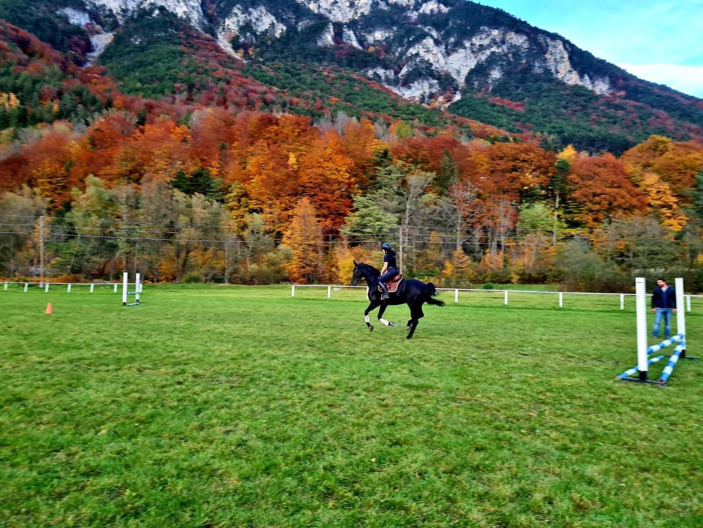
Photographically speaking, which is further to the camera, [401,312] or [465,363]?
[401,312]

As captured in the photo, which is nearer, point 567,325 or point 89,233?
point 567,325

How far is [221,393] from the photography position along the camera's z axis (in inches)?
263

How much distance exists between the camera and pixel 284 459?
14.9 ft

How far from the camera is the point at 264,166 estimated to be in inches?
2394

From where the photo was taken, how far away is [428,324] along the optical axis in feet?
54.2

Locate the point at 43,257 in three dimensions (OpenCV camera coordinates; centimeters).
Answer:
(-3209, -64, 4544)

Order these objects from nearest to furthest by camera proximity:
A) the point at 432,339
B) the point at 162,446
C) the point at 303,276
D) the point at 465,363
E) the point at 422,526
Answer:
the point at 422,526 → the point at 162,446 → the point at 465,363 → the point at 432,339 → the point at 303,276

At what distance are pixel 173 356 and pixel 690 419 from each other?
29.2 ft

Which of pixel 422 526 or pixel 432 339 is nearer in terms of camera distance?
pixel 422 526

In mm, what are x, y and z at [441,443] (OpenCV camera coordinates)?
(1041, 2071, 5055)

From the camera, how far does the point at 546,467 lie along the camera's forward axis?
4.54 metres

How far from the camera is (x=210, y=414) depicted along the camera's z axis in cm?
579

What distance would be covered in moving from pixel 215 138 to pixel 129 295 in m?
46.5

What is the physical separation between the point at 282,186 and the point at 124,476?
5610 cm

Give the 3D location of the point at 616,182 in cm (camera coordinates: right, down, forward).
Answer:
(3342, -1033, 5519)

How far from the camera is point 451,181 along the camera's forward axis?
61.6 m

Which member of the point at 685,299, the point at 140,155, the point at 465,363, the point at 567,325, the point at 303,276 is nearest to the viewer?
the point at 465,363

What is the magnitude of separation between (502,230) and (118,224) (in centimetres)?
4735

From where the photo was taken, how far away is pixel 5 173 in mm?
59656

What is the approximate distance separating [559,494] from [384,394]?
3.20 metres

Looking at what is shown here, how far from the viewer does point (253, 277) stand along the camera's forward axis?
49.5m

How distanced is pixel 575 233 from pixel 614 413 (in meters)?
51.4
